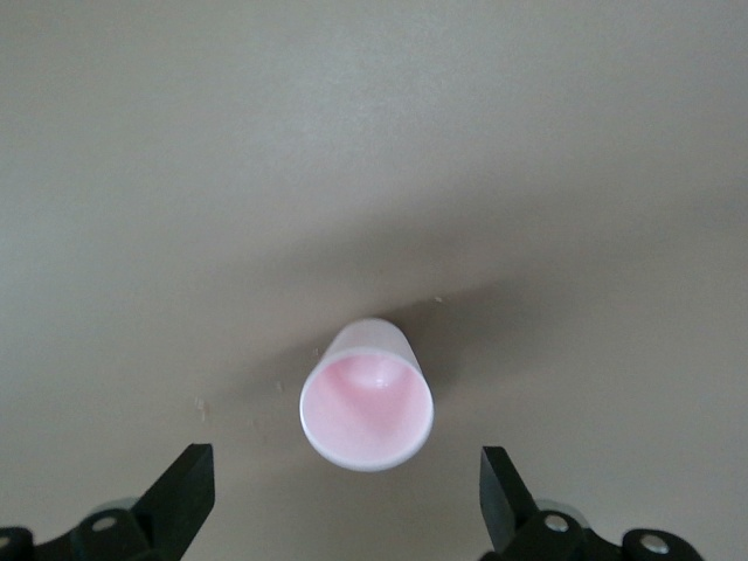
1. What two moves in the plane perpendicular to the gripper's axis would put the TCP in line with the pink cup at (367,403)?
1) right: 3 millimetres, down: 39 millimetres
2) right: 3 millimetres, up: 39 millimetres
1) right: 3 millimetres, down: 39 millimetres
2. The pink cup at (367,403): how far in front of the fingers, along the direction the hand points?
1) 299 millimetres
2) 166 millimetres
2) 166 millimetres
